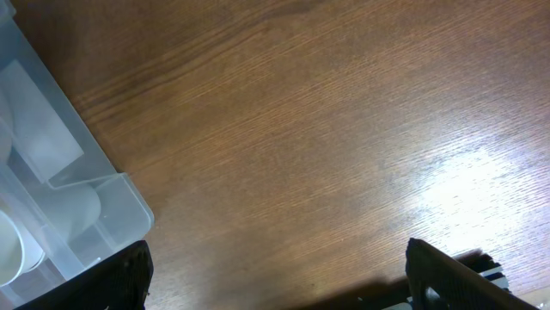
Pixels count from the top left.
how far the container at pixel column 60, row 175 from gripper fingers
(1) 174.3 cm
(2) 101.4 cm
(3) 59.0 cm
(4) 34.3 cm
(4) 34.3 cm
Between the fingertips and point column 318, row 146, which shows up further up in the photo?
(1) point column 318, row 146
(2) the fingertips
(1) point column 318, row 146
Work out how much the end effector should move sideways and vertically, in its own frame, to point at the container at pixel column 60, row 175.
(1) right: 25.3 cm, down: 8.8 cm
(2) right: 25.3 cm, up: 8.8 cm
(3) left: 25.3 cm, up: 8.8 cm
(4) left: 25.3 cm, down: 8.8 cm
(4) left: 25.3 cm, down: 8.8 cm
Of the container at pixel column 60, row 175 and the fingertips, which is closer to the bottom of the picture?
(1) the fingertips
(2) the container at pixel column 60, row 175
(1) the fingertips
